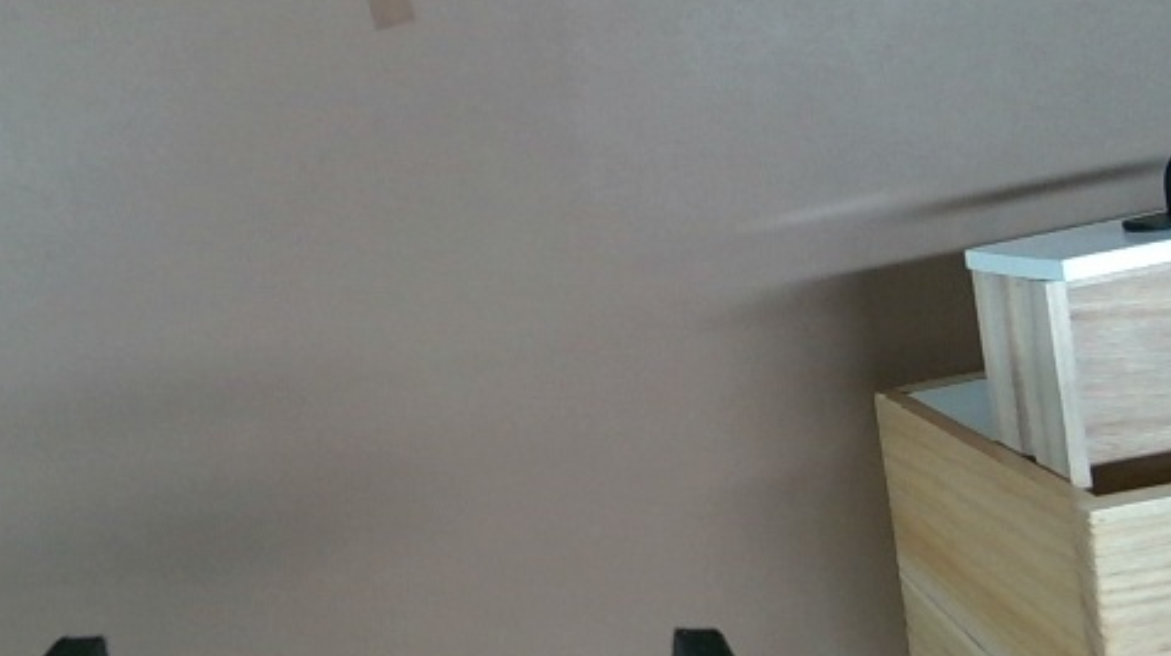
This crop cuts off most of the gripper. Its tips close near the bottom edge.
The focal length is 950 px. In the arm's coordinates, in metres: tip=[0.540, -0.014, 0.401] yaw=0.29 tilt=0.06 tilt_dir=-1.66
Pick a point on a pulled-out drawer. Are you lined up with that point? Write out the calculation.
Pulled-out drawer: at (1110, 343)
Spot straight below the gripper: (454, 298)
Gap right in the image: about 0.308 m
Gap up in the image: about -0.006 m
Image right, in the arm's axes = (cos(yaw), sin(yaw)) = (cos(0.29), sin(0.29)) = (0.958, 0.286)
Image up, in the arm's axes = (-sin(yaw), cos(yaw)) = (-0.286, 0.958)
Move = gap right * image right + gap up * image up = 0.308 * (0.958, 0.286) + (-0.006) * (-0.286, 0.958) = (0.297, 0.082) m
Target = tip + move = (0.540, -0.014) + (0.297, 0.082) = (0.837, 0.068) m
Length of the move = sqrt(0.297^2 + 0.082^2) = 0.308 m
Lined up (within 0.02 m)? 0.308 >= 0.02, so no
